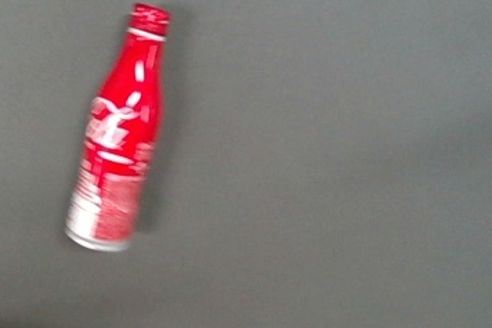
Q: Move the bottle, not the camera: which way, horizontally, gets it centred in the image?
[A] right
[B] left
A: A
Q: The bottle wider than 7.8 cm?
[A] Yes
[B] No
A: B
